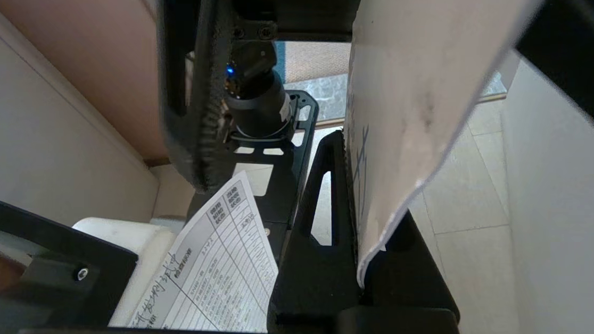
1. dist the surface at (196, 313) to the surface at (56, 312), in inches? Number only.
3.7
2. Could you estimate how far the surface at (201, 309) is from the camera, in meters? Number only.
0.247
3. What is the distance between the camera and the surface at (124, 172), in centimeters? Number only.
117.7
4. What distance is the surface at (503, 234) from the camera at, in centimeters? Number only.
84.9
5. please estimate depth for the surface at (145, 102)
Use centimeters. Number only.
110.1
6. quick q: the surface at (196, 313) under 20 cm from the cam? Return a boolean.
False
